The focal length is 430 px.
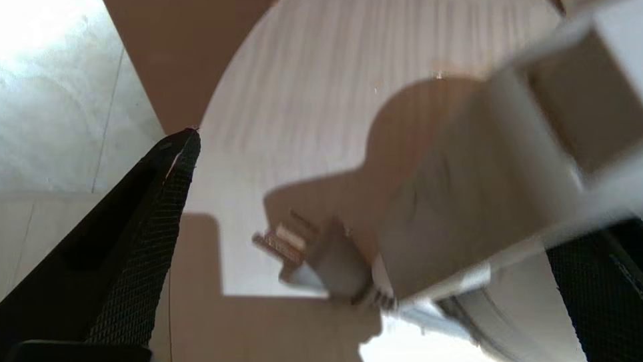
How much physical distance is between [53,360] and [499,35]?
13.42 inches

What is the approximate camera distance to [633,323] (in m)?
0.08

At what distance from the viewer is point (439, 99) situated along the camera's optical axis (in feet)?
0.96

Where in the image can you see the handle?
[480, 215]

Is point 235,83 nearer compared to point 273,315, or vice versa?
point 273,315

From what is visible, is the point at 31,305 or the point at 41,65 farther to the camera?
the point at 41,65

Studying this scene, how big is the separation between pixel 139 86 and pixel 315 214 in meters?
1.11

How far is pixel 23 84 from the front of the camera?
116.5 centimetres

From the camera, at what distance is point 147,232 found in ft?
0.31

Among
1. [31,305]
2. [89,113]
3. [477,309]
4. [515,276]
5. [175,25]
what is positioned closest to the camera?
[31,305]

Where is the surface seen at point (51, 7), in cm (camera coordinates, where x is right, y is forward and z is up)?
(-80.1, 127.6, 51.5)

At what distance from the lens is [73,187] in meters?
1.07

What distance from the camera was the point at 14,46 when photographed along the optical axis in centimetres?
121.0

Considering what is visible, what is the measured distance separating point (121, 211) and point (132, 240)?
1.2 centimetres

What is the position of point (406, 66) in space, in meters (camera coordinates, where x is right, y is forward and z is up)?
(0.059, 0.301, 0.080)

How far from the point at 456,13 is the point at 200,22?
35.0 centimetres

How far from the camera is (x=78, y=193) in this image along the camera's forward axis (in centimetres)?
106.1

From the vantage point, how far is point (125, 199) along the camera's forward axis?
3.97 inches
